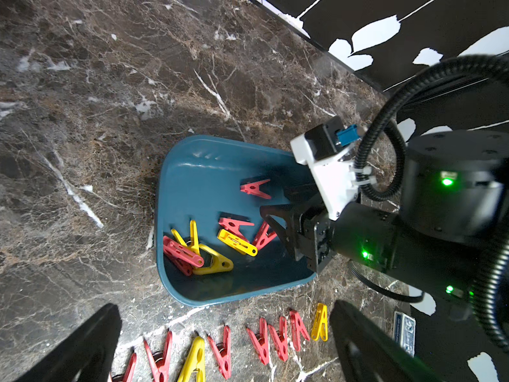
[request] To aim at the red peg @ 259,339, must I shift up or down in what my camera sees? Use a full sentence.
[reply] Aiming the end effector at the red peg @ 259,339 requires, in the camera image, a move down.
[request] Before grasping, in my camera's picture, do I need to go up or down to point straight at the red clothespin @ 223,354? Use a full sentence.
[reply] To point straight at the red clothespin @ 223,354, the robot's hand shifts in its camera picture down.
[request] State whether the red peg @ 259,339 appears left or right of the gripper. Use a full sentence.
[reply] The side of the gripper that the red peg @ 259,339 is on is the right.
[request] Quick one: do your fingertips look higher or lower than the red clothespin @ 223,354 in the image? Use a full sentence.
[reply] The fingertips are higher in the image.
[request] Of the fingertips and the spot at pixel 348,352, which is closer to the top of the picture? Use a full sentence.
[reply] The fingertips are nearer the top of the picture than the spot at pixel 348,352.
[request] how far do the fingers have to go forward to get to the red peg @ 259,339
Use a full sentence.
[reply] For the fingertips to be even with the red peg @ 259,339, the arm must advance 0.126 metres.
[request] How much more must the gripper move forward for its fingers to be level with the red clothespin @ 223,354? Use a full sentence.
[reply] The forward offset of the red clothespin @ 223,354 from the gripper's fingertips along the approach axis is 0.098 metres.
